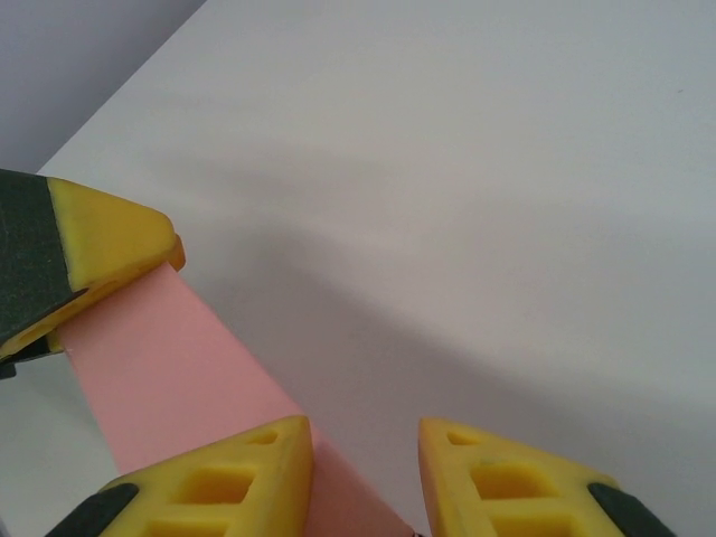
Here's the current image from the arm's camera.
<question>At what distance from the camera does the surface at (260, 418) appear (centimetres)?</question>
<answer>approx. 10.6 cm</answer>
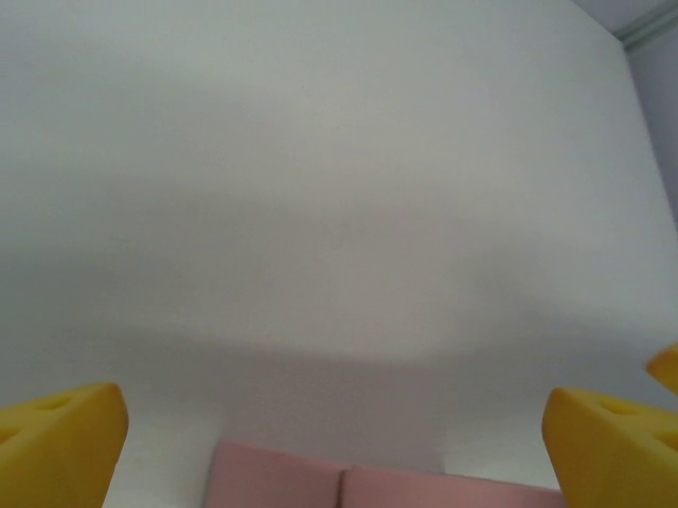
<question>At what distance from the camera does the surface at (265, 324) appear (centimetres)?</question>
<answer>approx. 21.6 cm</answer>
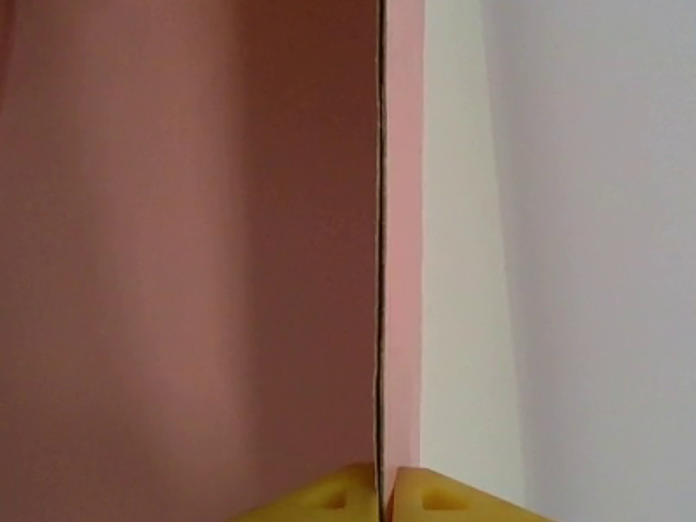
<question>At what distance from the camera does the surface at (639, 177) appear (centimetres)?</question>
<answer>approx. 53.9 cm</answer>
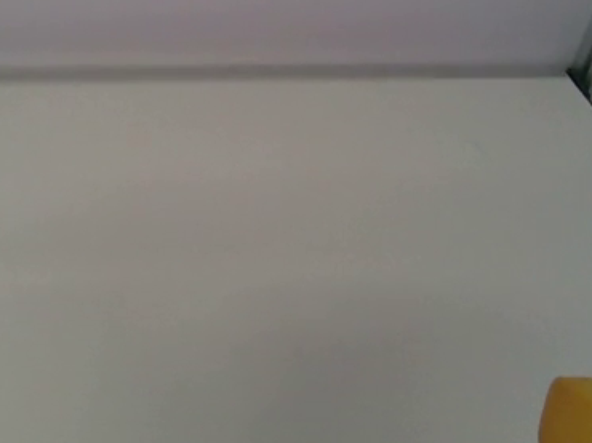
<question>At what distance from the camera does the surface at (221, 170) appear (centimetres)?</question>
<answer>approx. 39.2 cm</answer>
